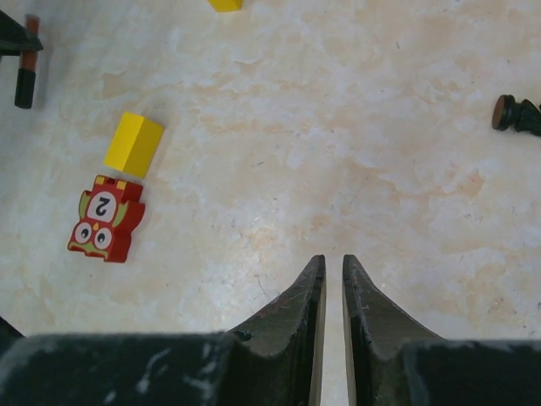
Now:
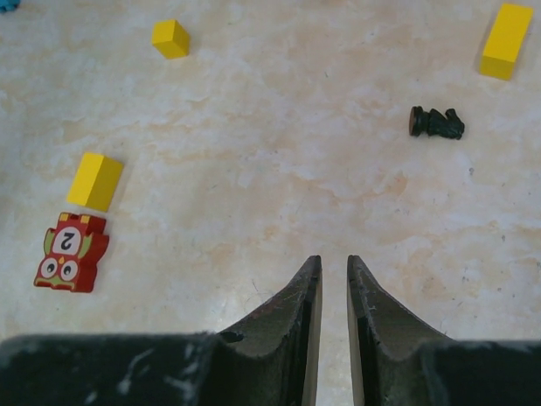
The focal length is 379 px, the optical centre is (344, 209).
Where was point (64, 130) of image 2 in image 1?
[104, 84]
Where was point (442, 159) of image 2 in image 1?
[529, 161]
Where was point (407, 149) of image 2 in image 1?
[487, 144]
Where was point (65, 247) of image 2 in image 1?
[99, 213]
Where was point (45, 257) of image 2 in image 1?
[80, 221]
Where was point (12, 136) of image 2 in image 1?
[52, 85]
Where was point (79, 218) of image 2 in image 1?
[116, 183]
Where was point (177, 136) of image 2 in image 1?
[223, 101]
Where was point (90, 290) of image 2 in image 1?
[123, 260]
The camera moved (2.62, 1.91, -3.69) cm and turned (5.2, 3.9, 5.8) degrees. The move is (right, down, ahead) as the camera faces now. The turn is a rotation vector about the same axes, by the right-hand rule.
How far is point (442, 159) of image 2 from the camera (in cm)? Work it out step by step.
Same point in image 1: (529, 161)
Lens distortion: small
Without the rotation = (529, 161) rotated by (-5.2, -3.9, -5.8) degrees = (493, 180)
Shift in x = 493 - 442 = 51 px
Pixels from centre = 493 - 344 = 149 px
Depth = (focal length * move right - pixels from centre * move ahead) / shift = (379 * 2.62 - 149 * (-3.69)) / 51 = (992.98 - (-549.81)) / 51 = 1542.79 / 51 = 30.3 cm
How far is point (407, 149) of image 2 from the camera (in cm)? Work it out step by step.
Same point in image 1: (487, 144)
Lens distortion: small
Without the rotation = (487, 144) rotated by (-5.2, -3.9, -5.8) degrees = (451, 168)
Shift in x = 451 - 407 = 44 px
Pixels from centre = 451 - 344 = 107 px
Depth = (focal length * move right - pixels from centre * move ahead) / shift = (379 * 2.62 - 107 * (-3.69)) / 44 = (992.98 - (-394.83)) / 44 = 1387.81 / 44 = 31.5 cm
